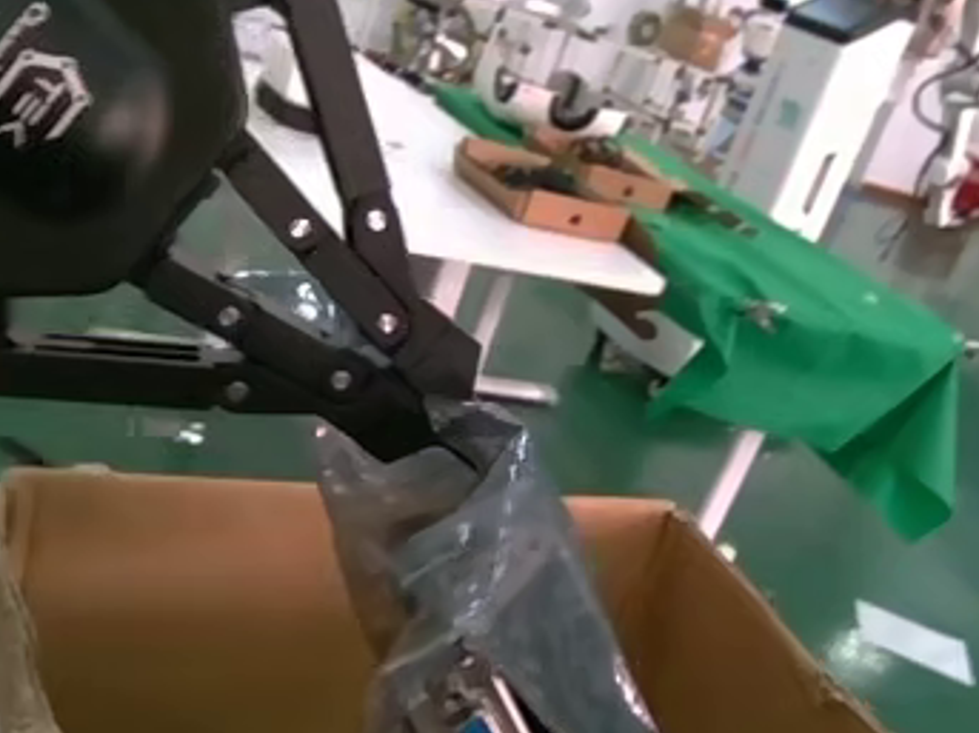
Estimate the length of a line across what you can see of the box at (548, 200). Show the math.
Physical span ≈ 29.0 cm
Endpoints: (458, 145), (614, 240)
Span in pixels = √((614 − 458)² + (240 − 145)²) = 183 px
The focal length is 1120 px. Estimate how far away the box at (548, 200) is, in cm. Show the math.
Depth = focal length × physical span / span in pixels = 1120 × 29.0 / 183 = 177.5 cm
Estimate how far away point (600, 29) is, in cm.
612.0
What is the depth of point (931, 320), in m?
1.986
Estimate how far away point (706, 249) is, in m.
1.792
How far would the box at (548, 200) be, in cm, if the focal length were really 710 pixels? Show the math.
Depth = focal length × physical span / span in pixels = 710 × 29.0 / 183 = 112.5 cm
